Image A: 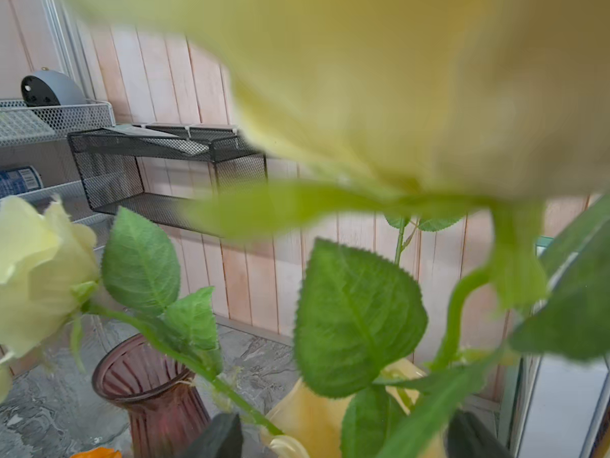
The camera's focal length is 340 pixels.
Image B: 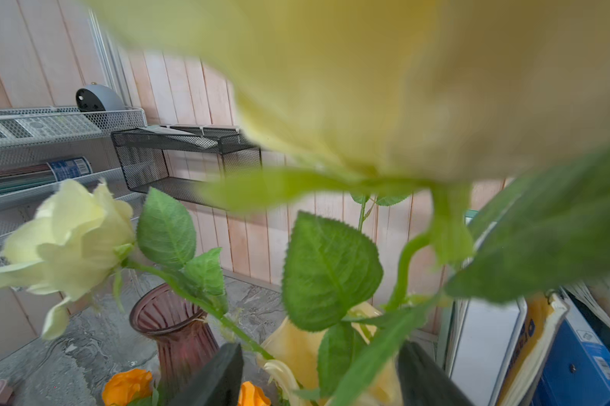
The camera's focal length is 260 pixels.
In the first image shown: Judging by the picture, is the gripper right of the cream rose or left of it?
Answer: right
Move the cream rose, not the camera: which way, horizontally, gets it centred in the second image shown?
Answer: right
